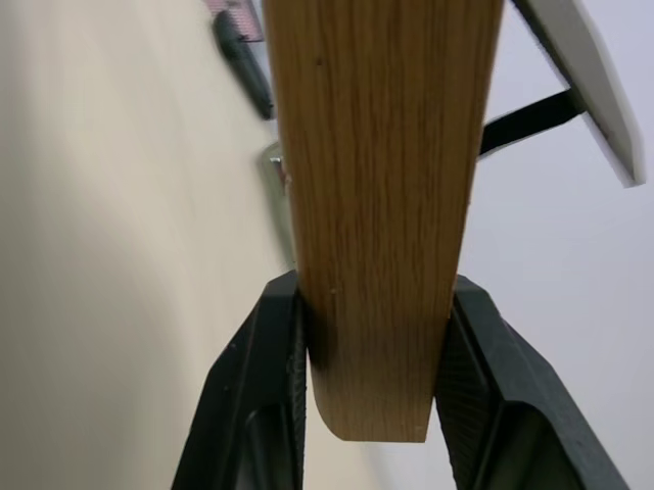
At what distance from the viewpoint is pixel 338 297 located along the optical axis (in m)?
0.073

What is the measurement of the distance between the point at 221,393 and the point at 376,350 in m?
0.032

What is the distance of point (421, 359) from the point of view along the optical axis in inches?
3.12

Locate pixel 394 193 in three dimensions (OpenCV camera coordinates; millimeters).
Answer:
(11, -8, 62)

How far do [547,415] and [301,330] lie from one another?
41 mm

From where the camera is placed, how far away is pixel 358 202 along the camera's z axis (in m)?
0.064

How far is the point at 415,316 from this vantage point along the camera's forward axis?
0.238 ft

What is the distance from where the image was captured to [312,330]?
79mm

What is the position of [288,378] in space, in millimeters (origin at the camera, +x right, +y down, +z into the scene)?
(-5, 20, 60)

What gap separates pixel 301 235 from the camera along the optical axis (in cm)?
6.8

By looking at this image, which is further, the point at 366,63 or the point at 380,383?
the point at 380,383

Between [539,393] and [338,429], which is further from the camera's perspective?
[338,429]

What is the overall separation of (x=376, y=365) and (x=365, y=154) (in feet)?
0.145

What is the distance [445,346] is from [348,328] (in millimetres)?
19

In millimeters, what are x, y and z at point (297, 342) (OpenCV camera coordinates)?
(-4, 17, 69)

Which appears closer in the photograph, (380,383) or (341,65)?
(341,65)

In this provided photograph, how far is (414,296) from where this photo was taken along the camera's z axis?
2.77 inches

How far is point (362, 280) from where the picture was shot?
0.070 meters

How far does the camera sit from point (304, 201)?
6.5 cm

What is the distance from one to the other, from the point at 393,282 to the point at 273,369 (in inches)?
0.97

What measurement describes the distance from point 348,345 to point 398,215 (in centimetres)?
3.0
